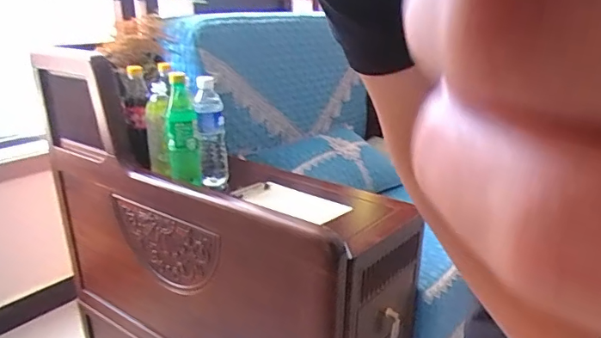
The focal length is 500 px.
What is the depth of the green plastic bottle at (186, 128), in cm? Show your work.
Endpoints: (177, 71), (186, 183)
Physical size ≈ 22.5 cm
Size in pixels = sqrt((186 - 177)^2 + (183 - 71)^2) = 112 px
Depth = focal length * physical size / size in pixels = 500 * 22.5 / 112 = 100.4 cm
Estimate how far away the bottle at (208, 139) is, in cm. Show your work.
Endpoints: (205, 75), (216, 189)
Physical size ≈ 24.2 cm
Size in pixels = sqrt((216 - 205)^2 + (189 - 75)^2) = 115 px
Depth = focal length * physical size / size in pixels = 500 * 24.2 / 115 = 105.2 cm
